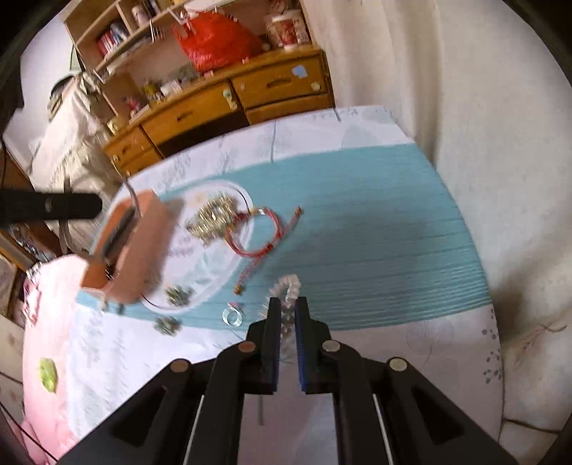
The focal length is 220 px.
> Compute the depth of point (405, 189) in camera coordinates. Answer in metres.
0.217 metres
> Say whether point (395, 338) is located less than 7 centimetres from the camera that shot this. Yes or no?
no
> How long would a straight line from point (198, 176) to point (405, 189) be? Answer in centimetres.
31.7 centimetres
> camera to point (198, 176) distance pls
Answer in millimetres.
343 millimetres
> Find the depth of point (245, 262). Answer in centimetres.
22.4 centimetres
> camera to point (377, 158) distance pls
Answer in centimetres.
25.2 centimetres
